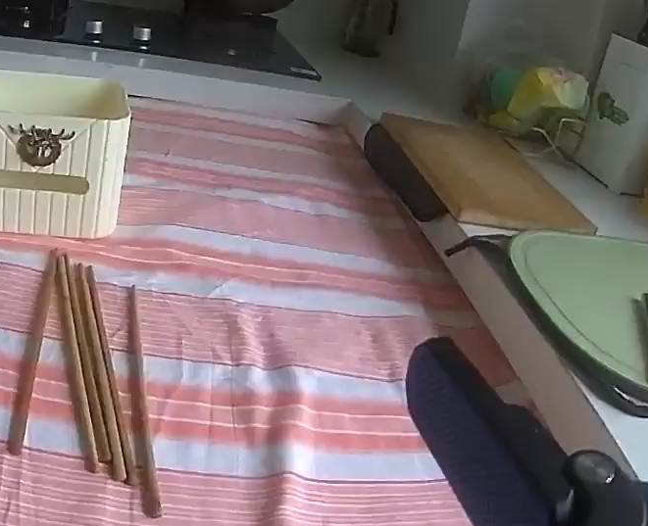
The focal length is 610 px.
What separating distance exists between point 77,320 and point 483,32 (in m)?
0.94

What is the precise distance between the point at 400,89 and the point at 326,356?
79.8 centimetres

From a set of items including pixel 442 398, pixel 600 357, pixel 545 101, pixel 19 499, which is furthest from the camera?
pixel 545 101

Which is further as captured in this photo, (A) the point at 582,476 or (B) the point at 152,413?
(B) the point at 152,413

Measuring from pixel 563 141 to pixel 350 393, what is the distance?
73.8cm

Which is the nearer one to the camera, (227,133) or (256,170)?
(256,170)

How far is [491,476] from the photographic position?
0.09m

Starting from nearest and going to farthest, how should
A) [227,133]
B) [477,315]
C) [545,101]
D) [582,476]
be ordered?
[582,476] < [477,315] < [227,133] < [545,101]

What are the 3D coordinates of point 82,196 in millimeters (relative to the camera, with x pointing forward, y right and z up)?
(513, -218, 58)

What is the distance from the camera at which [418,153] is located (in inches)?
30.25

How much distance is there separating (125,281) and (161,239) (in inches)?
3.14

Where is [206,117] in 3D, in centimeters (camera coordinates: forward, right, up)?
(89.4, -17.9, 22.4)

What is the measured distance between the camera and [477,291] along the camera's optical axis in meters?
0.60

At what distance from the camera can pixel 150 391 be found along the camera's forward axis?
40.9cm

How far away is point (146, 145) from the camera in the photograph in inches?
29.54

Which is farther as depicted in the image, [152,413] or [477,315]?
[477,315]

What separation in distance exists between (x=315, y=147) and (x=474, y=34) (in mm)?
440

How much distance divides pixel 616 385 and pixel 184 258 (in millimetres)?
407

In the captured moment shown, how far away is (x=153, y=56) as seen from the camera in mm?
938

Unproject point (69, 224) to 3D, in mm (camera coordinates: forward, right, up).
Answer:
(523, -235, 32)

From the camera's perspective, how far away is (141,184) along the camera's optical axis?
2.151 feet

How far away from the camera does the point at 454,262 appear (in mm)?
646

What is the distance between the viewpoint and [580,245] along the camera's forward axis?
657mm
